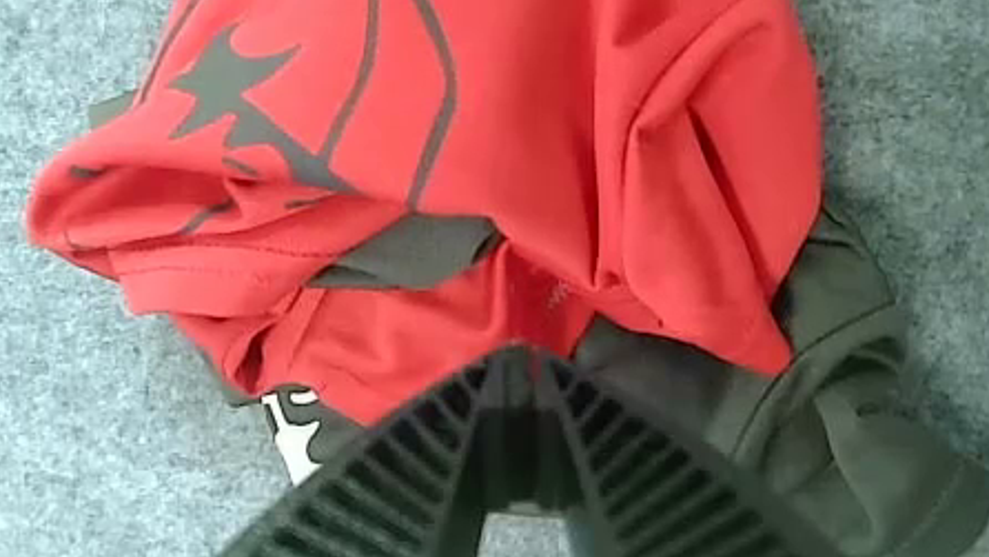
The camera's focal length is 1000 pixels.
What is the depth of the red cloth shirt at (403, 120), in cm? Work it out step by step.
Actual span ~ 18.1 cm
Edges: (52, 163), (813, 70)
Span in pixels = sqrt((813 - 52)**2 + (163 - 70)**2) = 767 px
Depth = focal length * actual span / span in pixels = 1000 * 18.1 / 767 = 23.6 cm
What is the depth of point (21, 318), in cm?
30.8
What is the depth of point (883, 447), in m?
0.254
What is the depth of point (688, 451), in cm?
10.5
